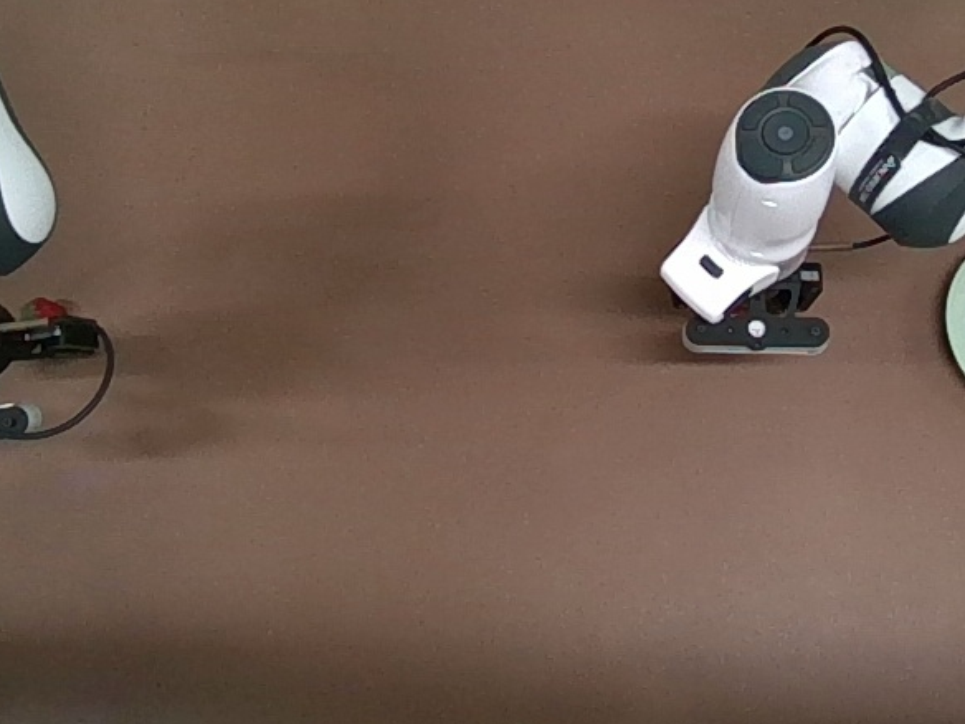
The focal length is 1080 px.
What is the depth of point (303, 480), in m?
1.04
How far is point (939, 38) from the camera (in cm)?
119.6
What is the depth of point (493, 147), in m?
1.16
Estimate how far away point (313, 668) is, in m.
0.99
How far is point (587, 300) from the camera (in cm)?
110.2
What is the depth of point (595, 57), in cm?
118.9
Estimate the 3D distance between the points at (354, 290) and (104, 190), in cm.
29.3
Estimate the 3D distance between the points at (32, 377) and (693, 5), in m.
0.79
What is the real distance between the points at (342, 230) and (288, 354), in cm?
14.1
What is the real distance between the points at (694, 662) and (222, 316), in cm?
57.6
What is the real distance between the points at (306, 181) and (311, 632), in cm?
45.6
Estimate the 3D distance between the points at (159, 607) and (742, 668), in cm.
54.3
